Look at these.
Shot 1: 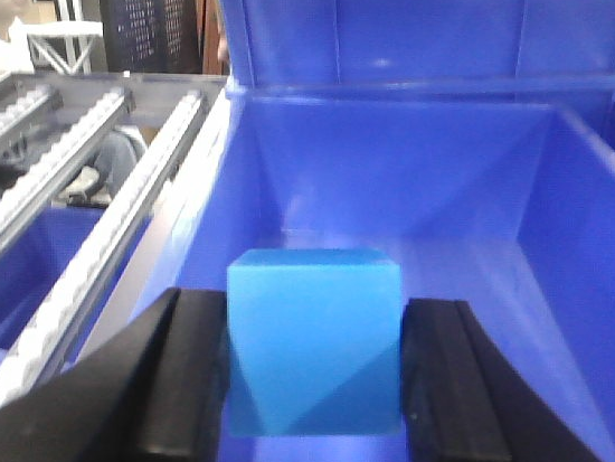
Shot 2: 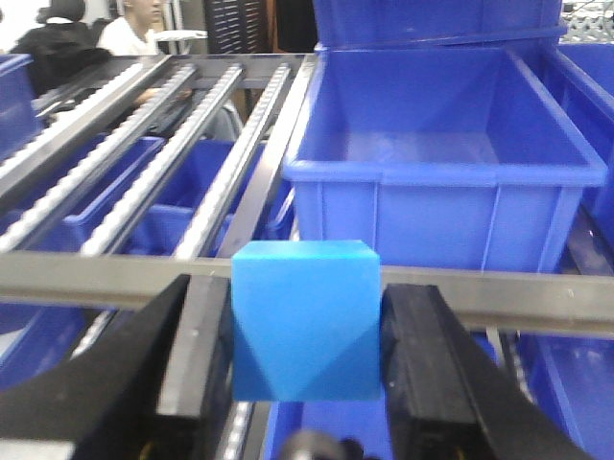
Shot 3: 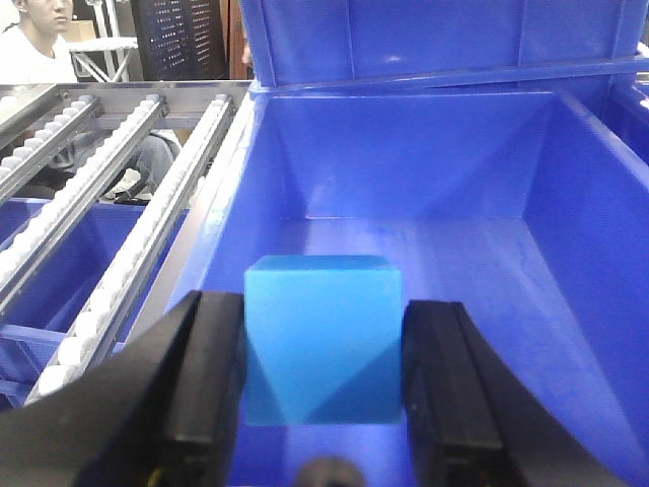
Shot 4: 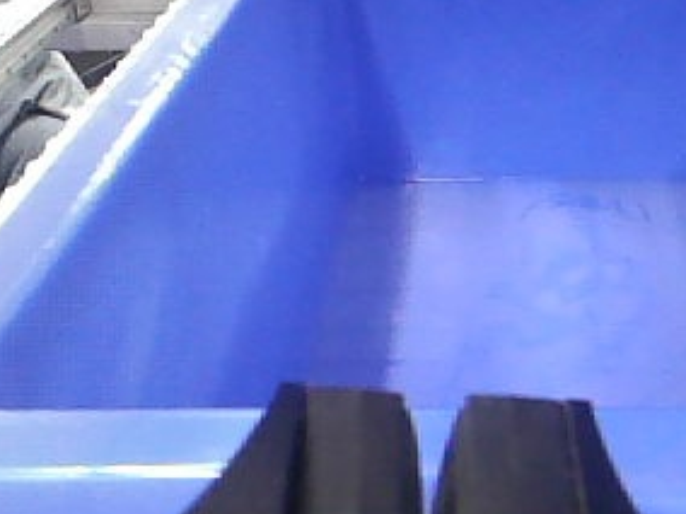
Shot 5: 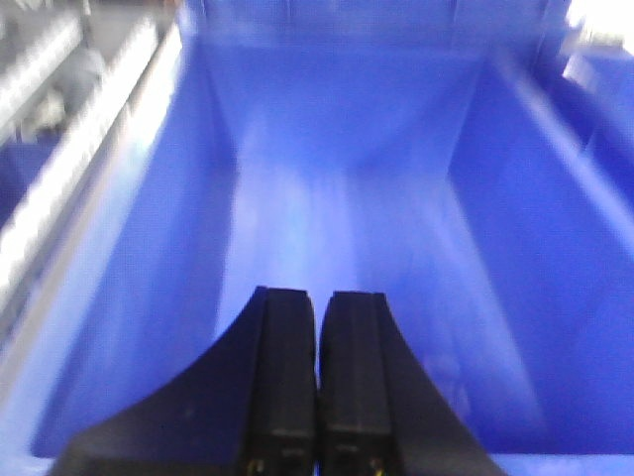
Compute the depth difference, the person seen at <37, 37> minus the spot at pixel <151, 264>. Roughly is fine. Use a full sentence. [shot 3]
Compared with the spot at pixel <151, 264>, the person seen at <37, 37> is farther from the lens by 109 cm.

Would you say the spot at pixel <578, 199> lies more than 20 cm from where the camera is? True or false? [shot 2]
True.

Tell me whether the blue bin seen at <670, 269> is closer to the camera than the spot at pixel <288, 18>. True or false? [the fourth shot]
False.

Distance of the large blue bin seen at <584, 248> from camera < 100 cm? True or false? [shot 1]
True.

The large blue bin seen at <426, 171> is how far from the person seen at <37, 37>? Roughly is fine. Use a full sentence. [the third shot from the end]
Measured point to point, the person seen at <37, 37> and the large blue bin seen at <426, 171> are 167 cm apart.

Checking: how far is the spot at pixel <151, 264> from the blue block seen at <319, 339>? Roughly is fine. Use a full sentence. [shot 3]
A straight line from the spot at pixel <151, 264> to the blue block seen at <319, 339> would be 59 cm long.

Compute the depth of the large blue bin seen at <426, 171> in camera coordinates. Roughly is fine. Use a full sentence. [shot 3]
The large blue bin seen at <426, 171> lies at roughly 61 cm from the camera.

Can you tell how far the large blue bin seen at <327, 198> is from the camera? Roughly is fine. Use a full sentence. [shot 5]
The distance from the camera to the large blue bin seen at <327, 198> is 60 cm.

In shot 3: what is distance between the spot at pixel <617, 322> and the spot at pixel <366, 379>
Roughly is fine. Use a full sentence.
The distance from the spot at pixel <617, 322> to the spot at pixel <366, 379> is 40 cm.

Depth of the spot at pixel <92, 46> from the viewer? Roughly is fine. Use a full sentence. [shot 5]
The spot at pixel <92, 46> appears at a camera distance of 101 cm.

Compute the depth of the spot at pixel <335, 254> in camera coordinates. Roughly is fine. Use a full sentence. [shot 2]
From the lens, the spot at pixel <335, 254> is about 11 cm away.

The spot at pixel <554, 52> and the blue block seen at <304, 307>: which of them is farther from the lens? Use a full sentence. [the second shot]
Comparing how far the spot at pixel <554, 52> and the blue block seen at <304, 307> are from the camera, the farther is the spot at pixel <554, 52>.

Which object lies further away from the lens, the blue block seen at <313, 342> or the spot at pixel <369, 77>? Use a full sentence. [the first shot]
Of the blue block seen at <313, 342> and the spot at pixel <369, 77>, the one farther from the camera is the spot at pixel <369, 77>.

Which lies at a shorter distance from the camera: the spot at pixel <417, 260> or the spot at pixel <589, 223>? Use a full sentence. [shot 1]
Comparing how far the spot at pixel <417, 260> and the spot at pixel <589, 223> are from the camera, the nearer is the spot at pixel <589, 223>.

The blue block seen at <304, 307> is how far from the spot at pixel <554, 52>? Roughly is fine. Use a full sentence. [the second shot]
The distance separating the spot at pixel <554, 52> and the blue block seen at <304, 307> is roughly 92 cm.

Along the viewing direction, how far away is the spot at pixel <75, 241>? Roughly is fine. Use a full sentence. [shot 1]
The distance from the camera to the spot at pixel <75, 241> is 109 cm.

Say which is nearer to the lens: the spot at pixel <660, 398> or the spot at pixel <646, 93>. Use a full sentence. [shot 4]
Comparing the spot at pixel <660, 398> with the spot at pixel <646, 93>, the nearer to the camera is the spot at pixel <660, 398>.

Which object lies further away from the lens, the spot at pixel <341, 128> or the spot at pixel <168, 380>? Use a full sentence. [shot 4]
Out of the spot at pixel <341, 128> and the spot at pixel <168, 380>, the one further from the camera is the spot at pixel <341, 128>.

